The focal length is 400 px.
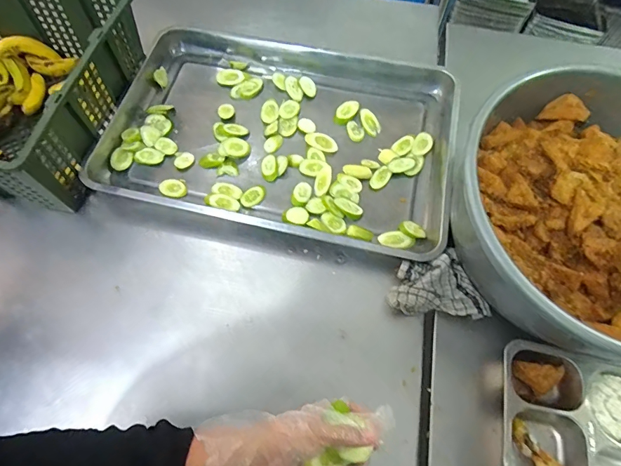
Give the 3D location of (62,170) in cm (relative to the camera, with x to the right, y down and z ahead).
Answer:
(-38.4, -9.7, 62.4)

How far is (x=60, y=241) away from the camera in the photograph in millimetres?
672

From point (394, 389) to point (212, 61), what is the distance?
0.71m

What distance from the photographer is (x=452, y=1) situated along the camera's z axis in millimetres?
1574

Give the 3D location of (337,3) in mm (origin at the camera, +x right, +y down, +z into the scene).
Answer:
(62, -532, 931)

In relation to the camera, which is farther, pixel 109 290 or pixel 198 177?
pixel 198 177

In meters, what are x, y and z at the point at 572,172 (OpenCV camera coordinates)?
(0.385, -0.088, 0.590)

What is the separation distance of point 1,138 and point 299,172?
556 mm

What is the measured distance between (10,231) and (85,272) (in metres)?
0.18

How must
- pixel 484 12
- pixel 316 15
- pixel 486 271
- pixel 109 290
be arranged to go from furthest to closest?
pixel 484 12
pixel 316 15
pixel 109 290
pixel 486 271

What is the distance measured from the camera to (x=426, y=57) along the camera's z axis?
87.6cm

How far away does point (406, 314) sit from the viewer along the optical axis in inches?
23.80

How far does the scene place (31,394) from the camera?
1.819ft

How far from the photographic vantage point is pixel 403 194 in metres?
0.70

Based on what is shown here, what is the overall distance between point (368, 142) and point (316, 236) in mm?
240

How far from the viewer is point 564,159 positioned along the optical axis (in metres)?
0.60

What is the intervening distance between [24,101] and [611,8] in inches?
84.82

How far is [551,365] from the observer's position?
22.19 inches

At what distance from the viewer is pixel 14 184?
1.957ft

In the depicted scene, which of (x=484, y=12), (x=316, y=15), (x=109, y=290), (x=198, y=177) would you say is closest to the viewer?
(x=109, y=290)

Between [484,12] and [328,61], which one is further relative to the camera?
[484,12]

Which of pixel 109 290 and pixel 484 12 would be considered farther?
pixel 484 12

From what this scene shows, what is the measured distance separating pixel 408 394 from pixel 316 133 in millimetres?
464
